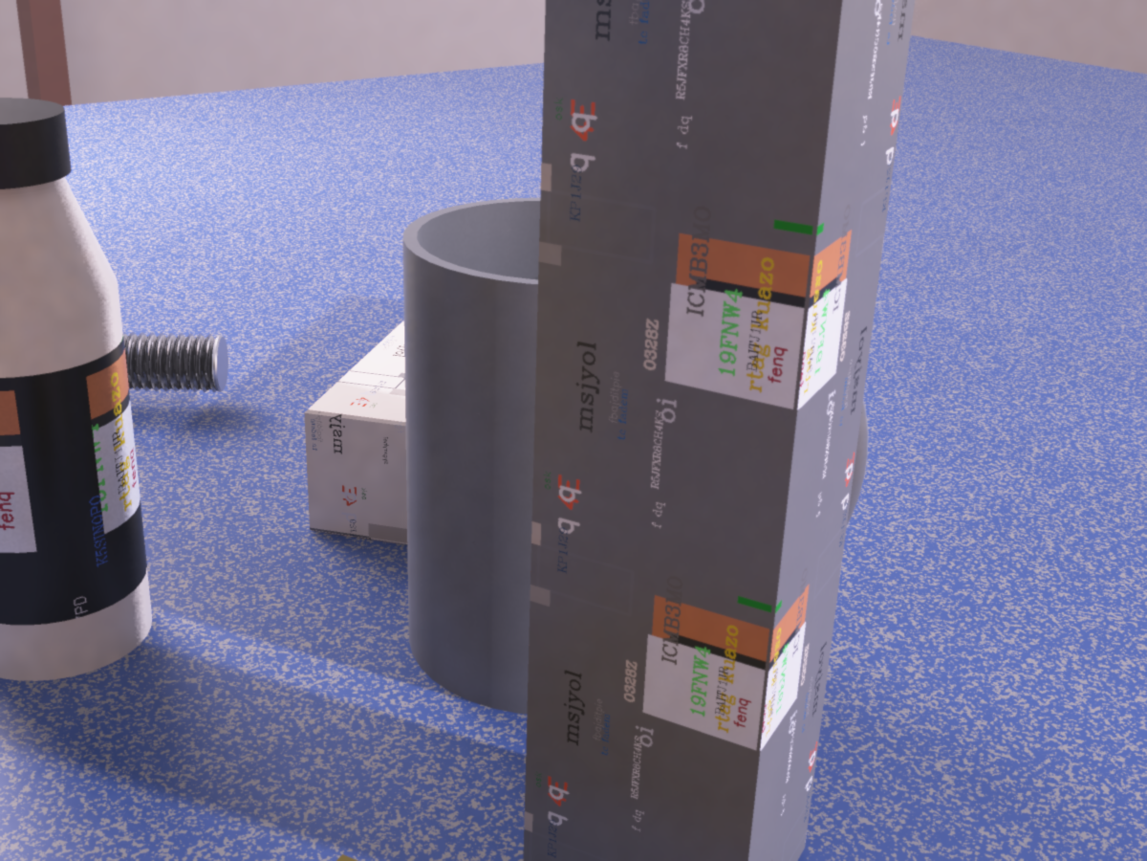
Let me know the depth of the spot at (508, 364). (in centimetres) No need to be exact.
roughly 28 centimetres
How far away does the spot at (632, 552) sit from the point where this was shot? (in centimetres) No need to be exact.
roughly 22 centimetres
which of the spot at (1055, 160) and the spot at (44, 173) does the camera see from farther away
the spot at (1055, 160)
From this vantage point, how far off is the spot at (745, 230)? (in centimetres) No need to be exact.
roughly 19 centimetres
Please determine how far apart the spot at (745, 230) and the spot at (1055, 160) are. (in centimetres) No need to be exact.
roughly 75 centimetres
